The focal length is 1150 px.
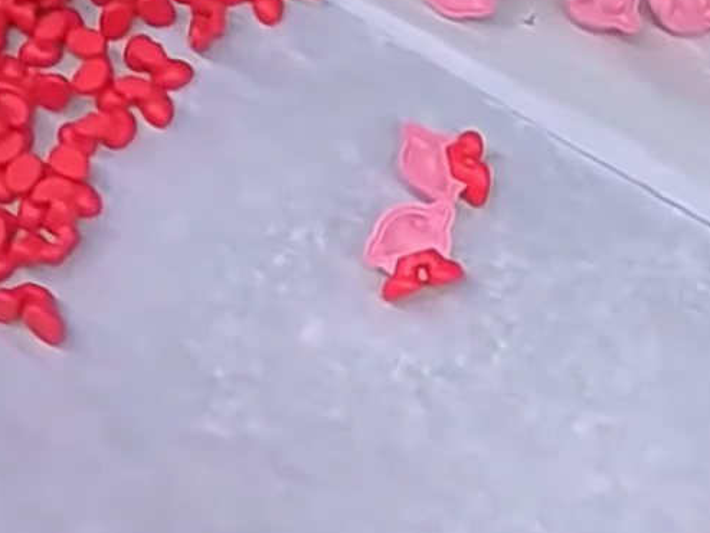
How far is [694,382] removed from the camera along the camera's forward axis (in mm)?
430

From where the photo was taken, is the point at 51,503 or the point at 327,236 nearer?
the point at 51,503

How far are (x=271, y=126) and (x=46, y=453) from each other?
0.516ft

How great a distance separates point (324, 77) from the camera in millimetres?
484

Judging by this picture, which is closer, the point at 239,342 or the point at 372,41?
the point at 239,342

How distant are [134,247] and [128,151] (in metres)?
0.043

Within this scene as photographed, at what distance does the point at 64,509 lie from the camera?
410 millimetres

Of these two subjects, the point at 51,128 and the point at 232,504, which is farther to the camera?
the point at 51,128

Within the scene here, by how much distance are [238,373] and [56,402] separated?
6.7 centimetres

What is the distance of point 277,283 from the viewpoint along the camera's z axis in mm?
446

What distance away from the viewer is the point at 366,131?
47.3cm

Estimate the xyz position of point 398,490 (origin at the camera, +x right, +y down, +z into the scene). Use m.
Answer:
(0.015, 0.080, 0.413)

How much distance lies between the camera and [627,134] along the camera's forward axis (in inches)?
18.20

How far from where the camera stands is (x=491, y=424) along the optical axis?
1.390 feet

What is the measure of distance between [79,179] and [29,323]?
60 millimetres

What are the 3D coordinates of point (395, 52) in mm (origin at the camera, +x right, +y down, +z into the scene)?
(17, -91, 487)

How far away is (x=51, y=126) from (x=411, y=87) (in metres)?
0.149

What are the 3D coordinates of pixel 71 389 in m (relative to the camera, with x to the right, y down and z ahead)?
(-0.104, 0.045, 0.426)

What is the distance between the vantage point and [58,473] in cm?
41.4

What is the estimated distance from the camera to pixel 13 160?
17.91 inches

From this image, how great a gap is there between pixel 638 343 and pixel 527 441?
0.191 feet
